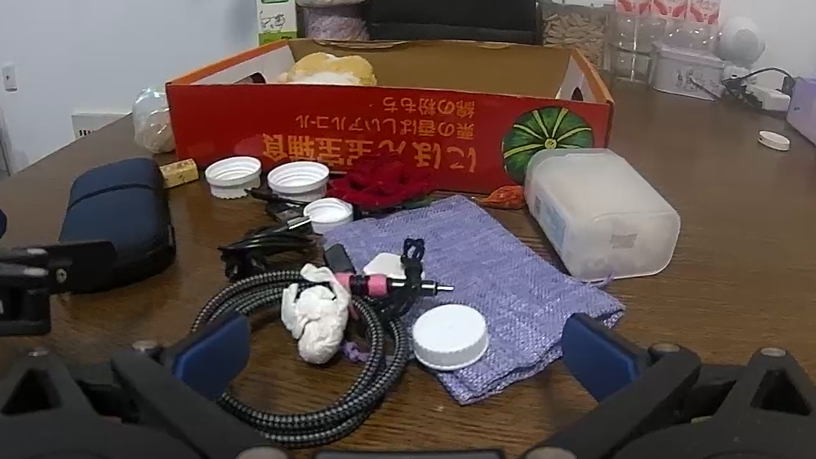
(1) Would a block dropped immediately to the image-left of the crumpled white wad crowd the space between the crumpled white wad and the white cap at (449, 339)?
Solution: no
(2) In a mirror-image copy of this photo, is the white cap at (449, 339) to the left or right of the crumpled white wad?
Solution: left
